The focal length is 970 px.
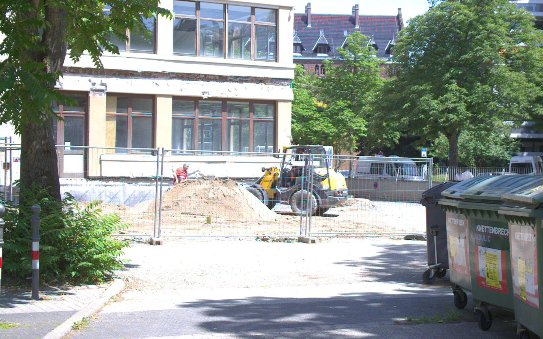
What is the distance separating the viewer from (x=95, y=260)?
11.9 m

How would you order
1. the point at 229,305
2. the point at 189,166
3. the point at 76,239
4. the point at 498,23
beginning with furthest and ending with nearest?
the point at 498,23 → the point at 189,166 → the point at 76,239 → the point at 229,305

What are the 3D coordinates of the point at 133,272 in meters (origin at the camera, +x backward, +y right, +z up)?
(-14.47, -2.04, -1.59)

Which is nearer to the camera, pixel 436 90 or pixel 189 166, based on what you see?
pixel 189 166

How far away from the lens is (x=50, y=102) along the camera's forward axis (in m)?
10.7

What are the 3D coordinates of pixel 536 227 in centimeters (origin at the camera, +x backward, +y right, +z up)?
(-714, 197, -45)

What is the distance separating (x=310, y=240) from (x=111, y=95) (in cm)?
1980

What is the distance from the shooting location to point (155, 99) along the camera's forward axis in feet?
140

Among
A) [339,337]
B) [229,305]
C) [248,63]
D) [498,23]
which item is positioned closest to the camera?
[339,337]

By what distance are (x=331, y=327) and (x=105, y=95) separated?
3131 cm

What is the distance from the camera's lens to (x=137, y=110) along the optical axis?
132 ft

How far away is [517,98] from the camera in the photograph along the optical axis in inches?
2006

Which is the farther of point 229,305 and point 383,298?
point 383,298

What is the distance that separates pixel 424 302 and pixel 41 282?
4.54m

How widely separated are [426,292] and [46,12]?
619 centimetres

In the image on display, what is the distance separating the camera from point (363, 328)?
9406 millimetres

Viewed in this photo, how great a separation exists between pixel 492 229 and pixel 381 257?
9665 mm

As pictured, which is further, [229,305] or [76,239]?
[76,239]

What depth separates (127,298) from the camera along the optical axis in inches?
444

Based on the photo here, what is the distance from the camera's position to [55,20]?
41.8 feet

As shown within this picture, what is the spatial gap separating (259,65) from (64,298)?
32483 millimetres

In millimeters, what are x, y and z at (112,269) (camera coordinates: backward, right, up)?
(-12386, -2013, -1309)

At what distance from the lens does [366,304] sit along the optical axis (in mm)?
11132
